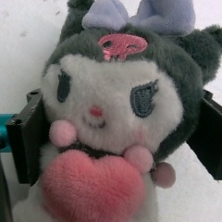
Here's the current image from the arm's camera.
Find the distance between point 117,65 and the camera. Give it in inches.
2.9
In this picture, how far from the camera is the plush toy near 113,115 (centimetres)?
7.0
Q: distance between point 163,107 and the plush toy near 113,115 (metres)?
0.019
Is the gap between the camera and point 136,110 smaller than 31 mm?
no
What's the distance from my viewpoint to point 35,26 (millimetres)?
132
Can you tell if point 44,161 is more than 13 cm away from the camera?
no
